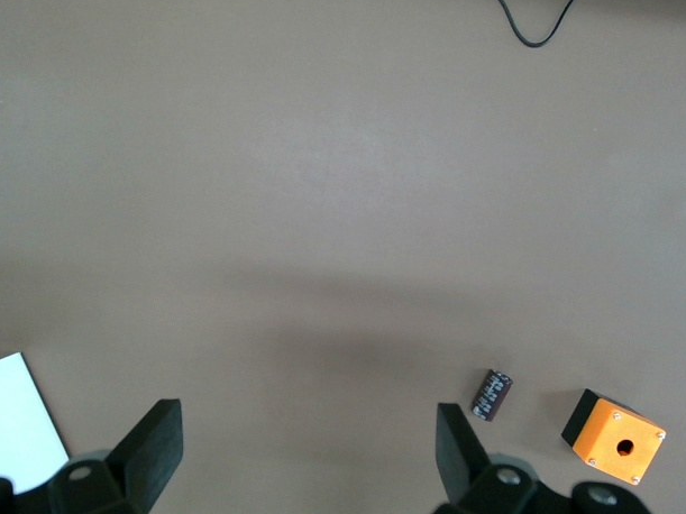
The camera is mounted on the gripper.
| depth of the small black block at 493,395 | 22.1 inches. |
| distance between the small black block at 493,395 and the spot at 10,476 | 24.9 inches. |
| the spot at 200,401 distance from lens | 23.6 inches. |
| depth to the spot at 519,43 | 21.2 inches. |
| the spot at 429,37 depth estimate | 21.3 inches. |
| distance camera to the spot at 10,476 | 21.9 inches. |
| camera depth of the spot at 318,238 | 22.5 inches. |
